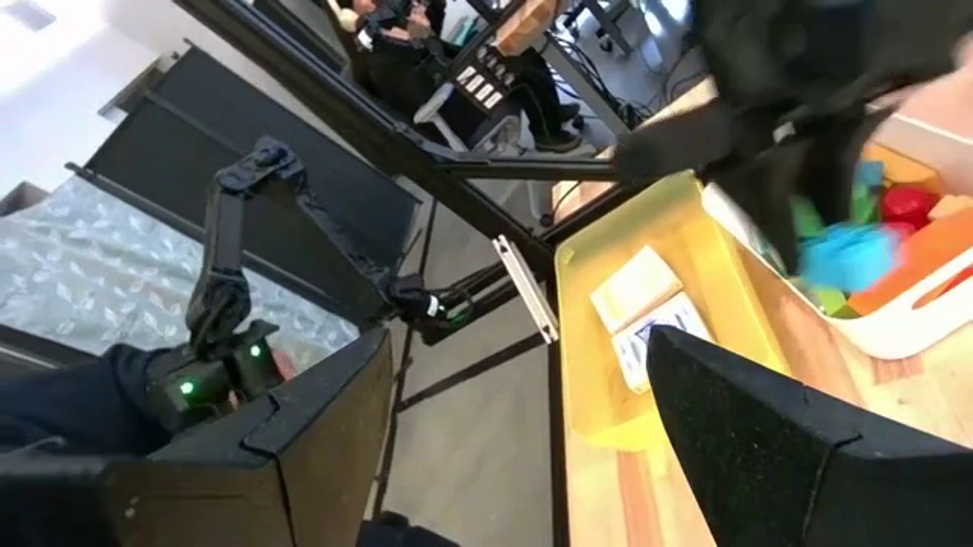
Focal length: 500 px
Lining my fingers up with the orange block at pixel (937, 243) takes a sideways move of 27.1 centimetres to the right.
Looking down the gripper's axis, the fingertips are behind the orange block at pixel (937, 243) by 19.5 centimetres.
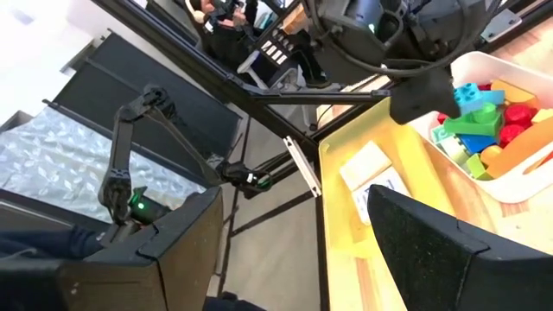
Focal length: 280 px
Lining my fingers up with the green block at pixel (480, 122) takes a sideways move of 26.9 centimetres to the right.
Looking down the gripper's axis, the fingertips are behind the yellow tray at pixel (350, 236) by 31.8 centimetres.
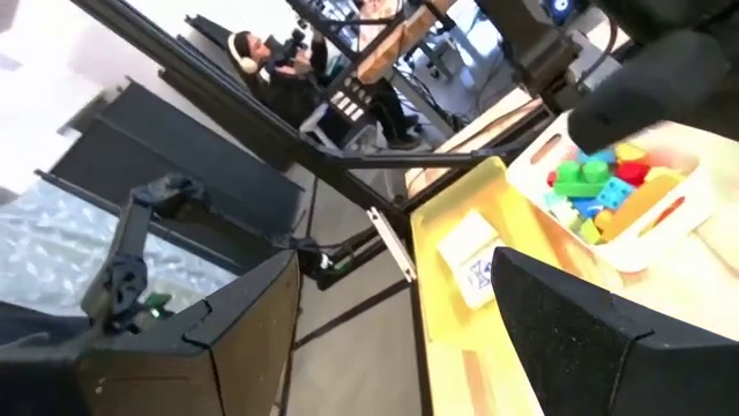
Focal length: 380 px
Lining my fingers up with the orange block at pixel (650, 192) takes a sideways move of 27.6 centimetres to the right.
Looking down the gripper's axis, the fingertips are behind the orange block at pixel (650, 192) by 26.3 centimetres.
